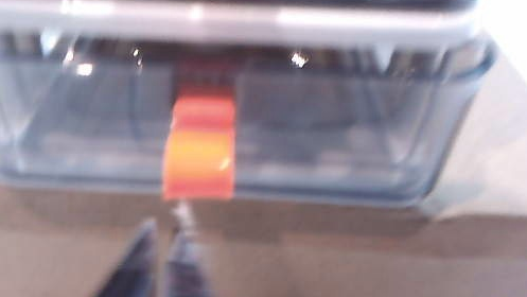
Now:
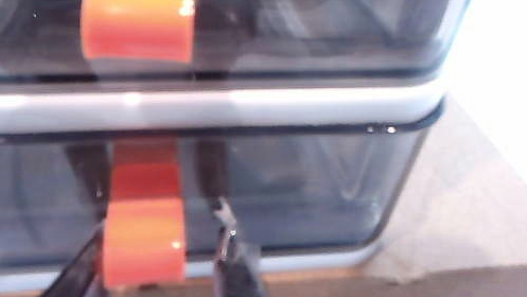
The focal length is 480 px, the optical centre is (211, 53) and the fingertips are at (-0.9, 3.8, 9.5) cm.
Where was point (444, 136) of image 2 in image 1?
[498, 101]
